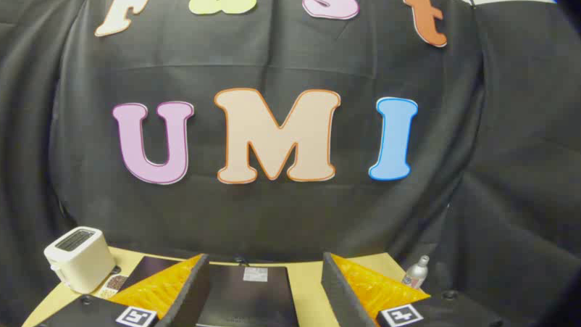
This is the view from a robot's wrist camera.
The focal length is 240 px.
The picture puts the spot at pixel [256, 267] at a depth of 18.9 inches.
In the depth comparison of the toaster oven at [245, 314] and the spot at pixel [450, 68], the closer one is the toaster oven at [245, 314].
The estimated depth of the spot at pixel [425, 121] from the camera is 29.3 inches.
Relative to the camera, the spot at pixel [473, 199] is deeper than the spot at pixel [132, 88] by 5.8 inches.
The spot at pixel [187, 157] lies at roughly 27.3 inches from the camera.
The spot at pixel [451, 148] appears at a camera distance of 30.6 inches.
